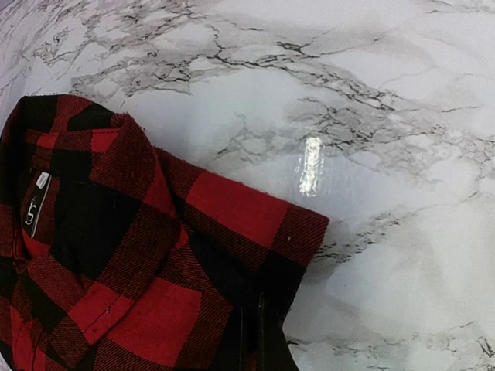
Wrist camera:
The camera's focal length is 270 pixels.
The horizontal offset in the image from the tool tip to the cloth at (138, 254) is 4.2 cm left.
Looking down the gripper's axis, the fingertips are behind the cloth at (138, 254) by 1.4 cm.
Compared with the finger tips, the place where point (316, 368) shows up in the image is lower.
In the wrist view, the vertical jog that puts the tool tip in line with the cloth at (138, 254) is 2.0 cm up.
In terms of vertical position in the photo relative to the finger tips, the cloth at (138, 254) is further up.
